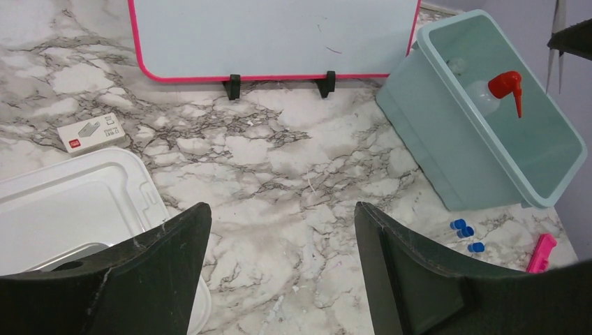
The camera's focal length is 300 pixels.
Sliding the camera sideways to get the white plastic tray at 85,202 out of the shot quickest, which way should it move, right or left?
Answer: Right
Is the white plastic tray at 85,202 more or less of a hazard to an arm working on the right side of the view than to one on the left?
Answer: Less
